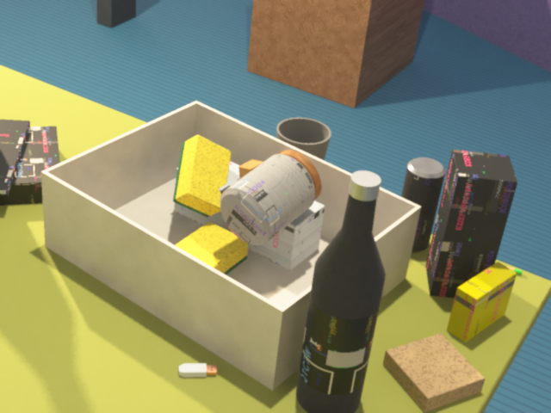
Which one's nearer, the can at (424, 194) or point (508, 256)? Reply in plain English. Closer: the can at (424, 194)
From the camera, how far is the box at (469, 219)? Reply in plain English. Approximately 1.20 m.
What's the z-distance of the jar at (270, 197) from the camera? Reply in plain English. About 1.18 m from the camera.
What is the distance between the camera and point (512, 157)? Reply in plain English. Its depth is about 3.41 m.
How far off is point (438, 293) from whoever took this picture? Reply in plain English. The camera is 1.27 m from point (438, 293).
